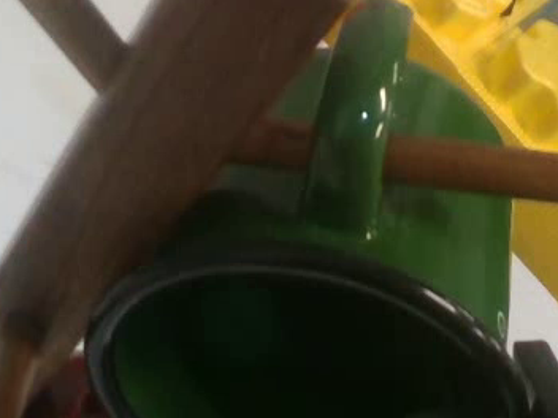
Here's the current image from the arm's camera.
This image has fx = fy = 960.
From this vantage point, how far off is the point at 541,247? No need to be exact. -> 94 centimetres
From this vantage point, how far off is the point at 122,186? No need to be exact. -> 17 centimetres
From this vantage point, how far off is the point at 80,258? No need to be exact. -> 19 centimetres
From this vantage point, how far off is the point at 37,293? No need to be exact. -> 20 centimetres
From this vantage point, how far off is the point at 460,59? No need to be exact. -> 92 centimetres
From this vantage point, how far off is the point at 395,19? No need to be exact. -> 17 centimetres
